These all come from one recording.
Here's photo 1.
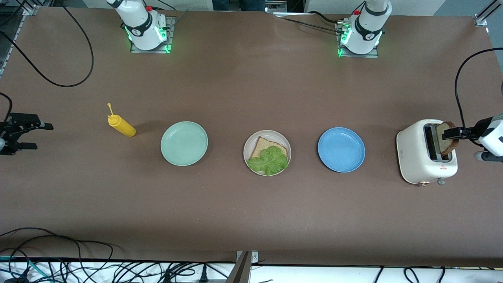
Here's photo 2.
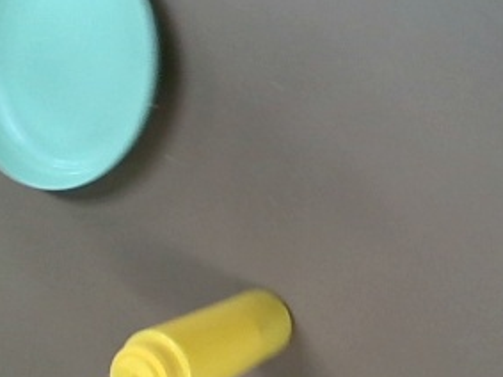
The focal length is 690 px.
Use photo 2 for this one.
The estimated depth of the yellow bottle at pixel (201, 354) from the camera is 38.0 centimetres.
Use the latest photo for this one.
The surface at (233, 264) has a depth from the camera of 50.2 centimetres.
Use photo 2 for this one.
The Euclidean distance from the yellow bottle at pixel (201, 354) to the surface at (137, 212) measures 18.7 centimetres.
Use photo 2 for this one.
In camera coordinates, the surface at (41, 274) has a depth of 59.3 centimetres.
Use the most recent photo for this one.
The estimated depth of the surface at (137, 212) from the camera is 54.1 centimetres.
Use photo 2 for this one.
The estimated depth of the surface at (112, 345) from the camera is 56.2 centimetres.
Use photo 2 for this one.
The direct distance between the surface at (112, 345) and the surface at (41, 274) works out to 9.1 centimetres.
